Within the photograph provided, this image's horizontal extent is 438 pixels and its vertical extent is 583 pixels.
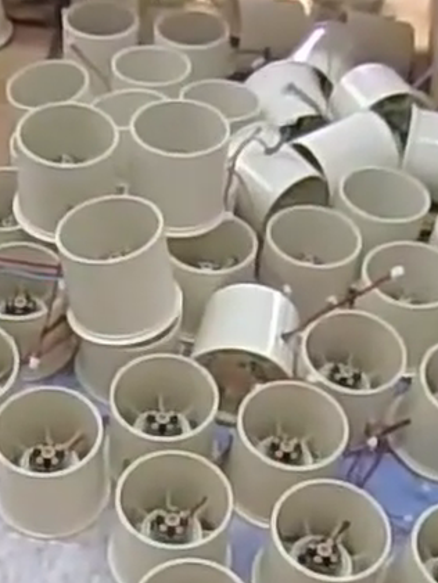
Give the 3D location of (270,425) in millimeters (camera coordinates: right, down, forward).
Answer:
(26, 67, 492)

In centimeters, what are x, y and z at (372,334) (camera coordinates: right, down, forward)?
(7.9, 2.3, 52.8)

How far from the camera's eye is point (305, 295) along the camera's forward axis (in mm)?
549

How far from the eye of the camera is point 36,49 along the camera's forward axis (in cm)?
74.4

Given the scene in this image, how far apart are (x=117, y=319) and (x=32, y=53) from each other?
1.082ft

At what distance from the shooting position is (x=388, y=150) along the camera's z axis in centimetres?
60.9

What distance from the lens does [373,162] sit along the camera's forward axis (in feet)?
1.98

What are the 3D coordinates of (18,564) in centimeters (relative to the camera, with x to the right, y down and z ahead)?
(-9.3, 12.7, 44.8)

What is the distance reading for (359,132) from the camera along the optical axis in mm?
615

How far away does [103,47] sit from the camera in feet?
2.27

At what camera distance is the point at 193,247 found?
566 mm

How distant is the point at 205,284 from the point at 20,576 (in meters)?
0.18

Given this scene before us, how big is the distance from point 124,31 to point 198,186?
8.30 inches

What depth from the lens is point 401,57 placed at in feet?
2.35

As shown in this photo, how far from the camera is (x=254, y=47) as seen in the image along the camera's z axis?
0.72m

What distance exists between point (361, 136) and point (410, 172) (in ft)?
0.12
